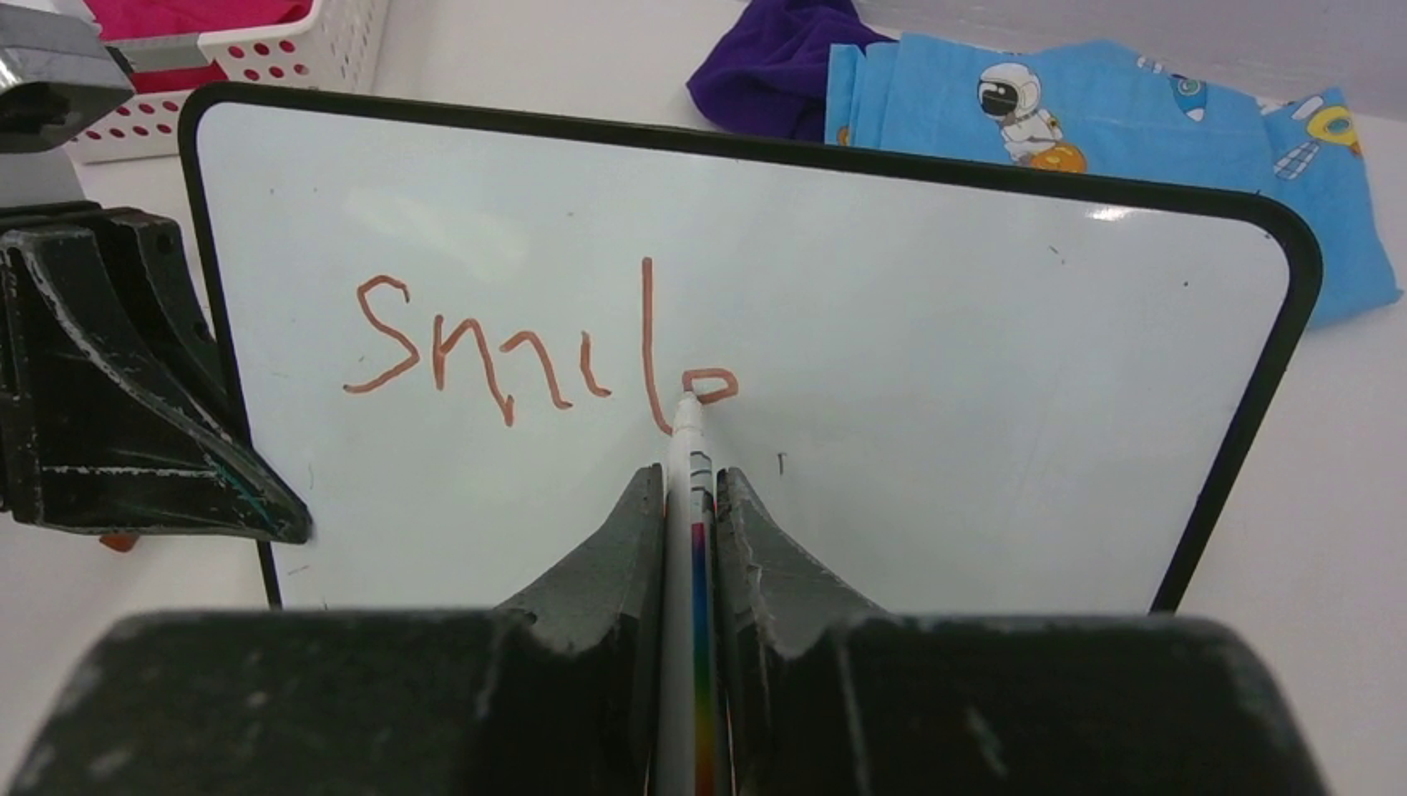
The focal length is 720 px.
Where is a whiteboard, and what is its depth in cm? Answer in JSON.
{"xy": [999, 335], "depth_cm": 17.1}
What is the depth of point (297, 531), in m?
0.26
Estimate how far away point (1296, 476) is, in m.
0.33
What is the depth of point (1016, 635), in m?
0.03
